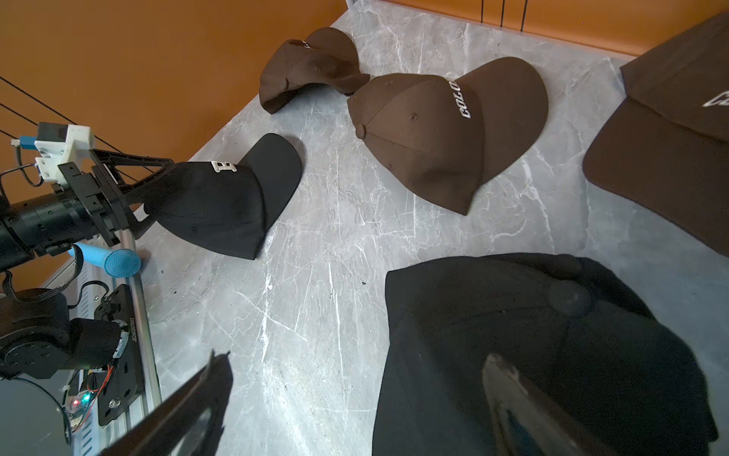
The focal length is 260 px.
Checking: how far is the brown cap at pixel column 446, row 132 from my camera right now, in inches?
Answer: 10.6 in
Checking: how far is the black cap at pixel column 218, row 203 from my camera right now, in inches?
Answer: 15.1 in
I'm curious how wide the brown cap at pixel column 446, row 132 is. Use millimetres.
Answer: 149 mm
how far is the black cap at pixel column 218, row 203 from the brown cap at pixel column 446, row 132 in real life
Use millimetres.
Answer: 329 mm
